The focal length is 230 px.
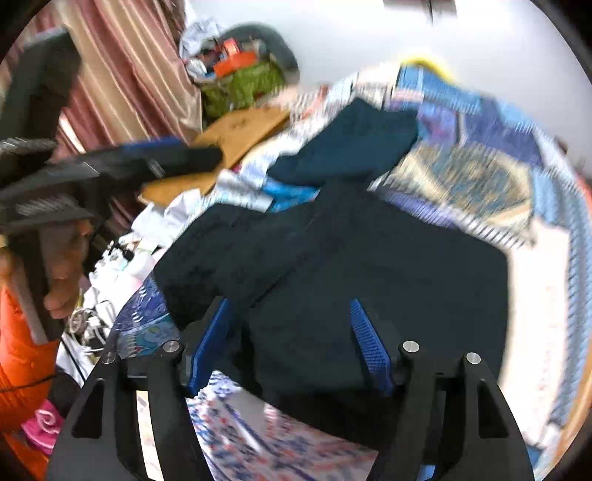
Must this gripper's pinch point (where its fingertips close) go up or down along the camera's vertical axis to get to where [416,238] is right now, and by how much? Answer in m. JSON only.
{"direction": "up", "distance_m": 0.043}

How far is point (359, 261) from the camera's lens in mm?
181

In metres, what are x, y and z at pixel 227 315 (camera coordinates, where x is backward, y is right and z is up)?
(-0.102, -0.029, -0.033)

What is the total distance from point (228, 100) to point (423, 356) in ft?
5.609

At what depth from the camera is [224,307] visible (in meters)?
0.100

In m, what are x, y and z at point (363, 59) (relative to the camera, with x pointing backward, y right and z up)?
(-1.025, 0.469, 1.167)

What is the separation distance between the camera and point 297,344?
0.483 ft

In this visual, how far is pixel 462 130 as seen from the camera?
1.174ft

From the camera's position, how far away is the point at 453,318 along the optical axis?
130 millimetres

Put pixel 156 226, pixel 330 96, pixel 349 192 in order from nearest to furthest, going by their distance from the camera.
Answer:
pixel 349 192 → pixel 330 96 → pixel 156 226

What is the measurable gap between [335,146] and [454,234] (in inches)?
12.38

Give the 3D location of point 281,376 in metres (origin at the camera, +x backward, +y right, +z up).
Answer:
(-0.136, -0.005, -0.088)

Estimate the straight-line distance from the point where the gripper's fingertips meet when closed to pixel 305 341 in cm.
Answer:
3.6

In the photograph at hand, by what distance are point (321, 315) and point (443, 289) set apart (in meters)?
0.097

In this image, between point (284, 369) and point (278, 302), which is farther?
point (278, 302)

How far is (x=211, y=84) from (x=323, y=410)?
5.737ft

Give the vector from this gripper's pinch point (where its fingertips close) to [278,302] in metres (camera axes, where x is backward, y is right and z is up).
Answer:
(-0.046, -0.009, -0.007)

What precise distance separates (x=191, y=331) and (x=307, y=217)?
17.9 cm

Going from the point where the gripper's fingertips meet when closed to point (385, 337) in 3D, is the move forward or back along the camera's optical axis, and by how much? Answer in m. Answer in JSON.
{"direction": "back", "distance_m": 0.053}

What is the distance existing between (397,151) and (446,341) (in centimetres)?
29.9

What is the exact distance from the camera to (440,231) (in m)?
0.181

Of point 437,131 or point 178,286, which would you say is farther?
point 437,131

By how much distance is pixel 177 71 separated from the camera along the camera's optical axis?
1.197m

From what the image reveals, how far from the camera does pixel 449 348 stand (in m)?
0.116

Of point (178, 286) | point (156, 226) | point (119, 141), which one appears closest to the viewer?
point (178, 286)

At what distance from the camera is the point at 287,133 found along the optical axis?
54.2 centimetres

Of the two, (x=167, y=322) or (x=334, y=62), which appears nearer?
(x=167, y=322)
